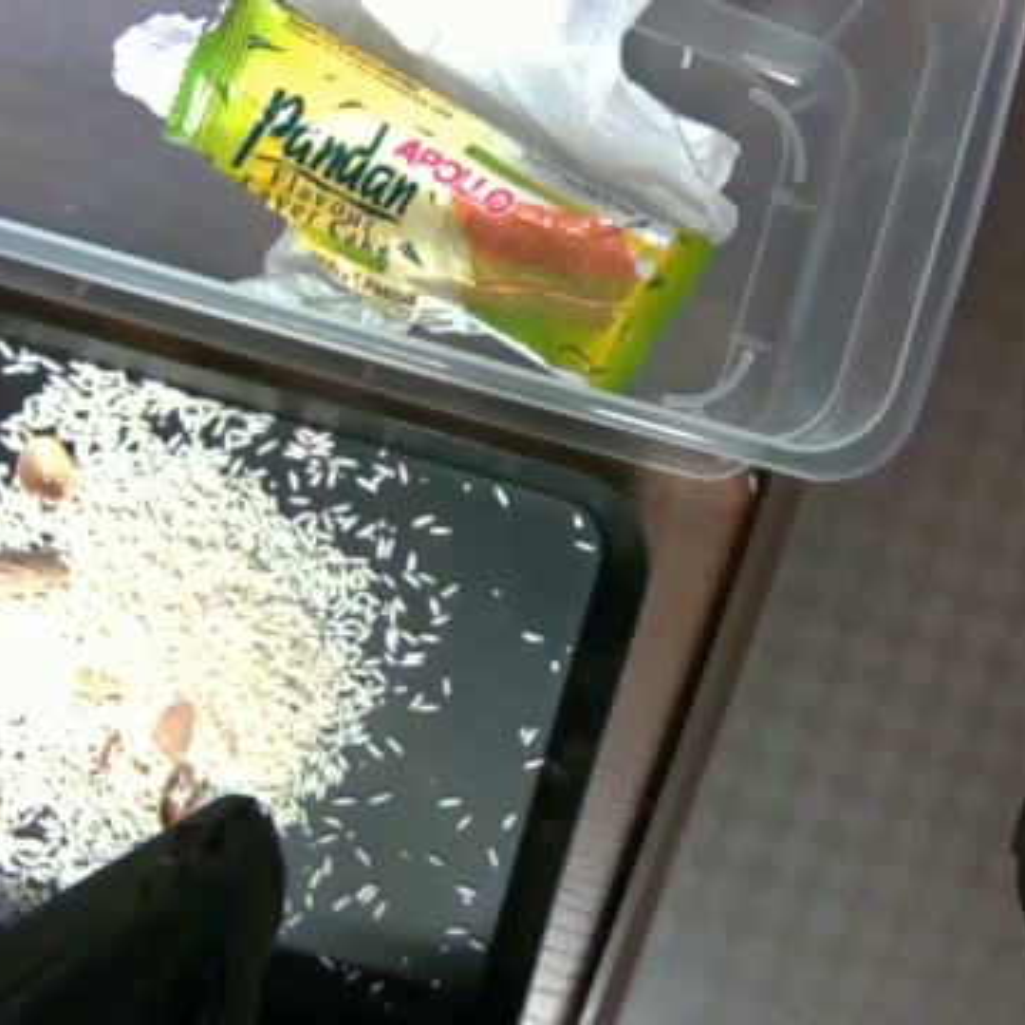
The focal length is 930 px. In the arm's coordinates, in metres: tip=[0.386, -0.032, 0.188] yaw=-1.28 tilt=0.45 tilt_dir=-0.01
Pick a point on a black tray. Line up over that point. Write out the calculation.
Black tray: pixel (550, 585)
Going straight down, the gripper lands at: (549, 606)
Gap right in the picture ~ 0.000 m
Gap up in the picture ~ 0.006 m
Picture right, in the arm's axes = (cos(yaw), sin(yaw)) = (cos(-1.28), sin(-1.28)) = (0.287, -0.958)
Picture up, in the arm's axes = (-sin(yaw), cos(yaw)) = (0.958, 0.287)
Move = gap right * picture right + gap up * picture up = 0.000 * (0.287, -0.958) + 0.006 * (0.958, 0.287) = (0.006, 0.002) m
Goal = tip + move = (0.386, -0.032) + (0.006, 0.002) = (0.392, -0.030) m
Distance to move = sqrt(0.006**2 + 0.002**2) = 0.006 m
Lined up to begin with (within 0.02 m)? 0.006 < 0.02, so yes
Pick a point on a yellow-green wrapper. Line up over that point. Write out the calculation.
Yellow-green wrapper: pixel (437, 214)
Going straight down, the gripper lands at: (549, 606)
Gap right in the picture ~ -0.033 m
Gap up in the picture ~ 0.109 m
Picture right, in the arm's axes = (cos(yaw), sin(yaw)) = (cos(-1.28), sin(-1.28)) = (0.287, -0.958)
Picture up, in the arm's axes = (-sin(yaw), cos(yaw)) = (0.958, 0.287)
Move = gap right * picture right + gap up * picture up = -0.033 * (0.287, -0.958) + 0.109 * (0.958, 0.287) = (0.095, 0.063) m
Goal = tip + move = (0.386, -0.032) + (0.095, 0.063) = (0.481, 0.031) m
Distance to move = sqrt(0.095**2 + 0.063**2) = 0.114 m
Lined up to begin with (within 0.02 m)? 0.114 >= 0.02, so no
